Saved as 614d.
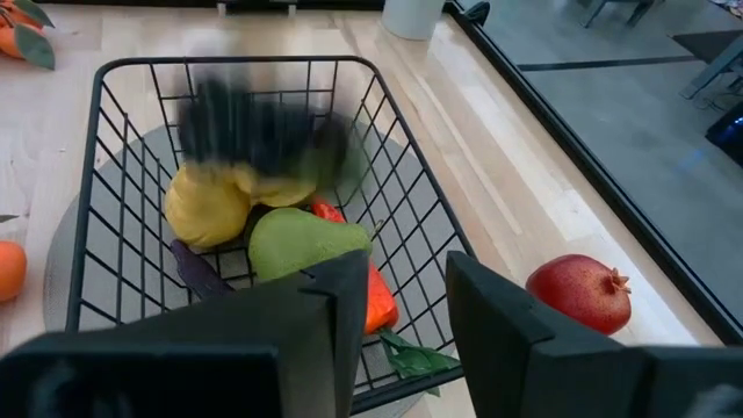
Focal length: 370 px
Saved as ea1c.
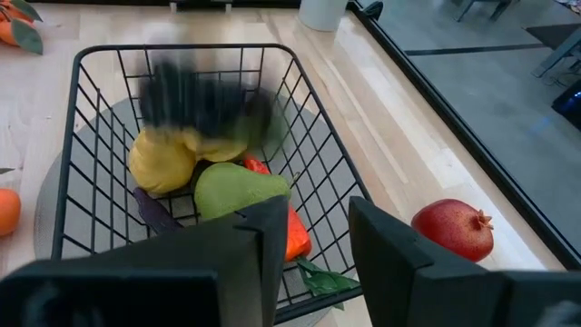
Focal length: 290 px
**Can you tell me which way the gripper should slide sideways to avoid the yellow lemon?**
right

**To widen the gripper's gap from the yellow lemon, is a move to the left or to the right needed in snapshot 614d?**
right

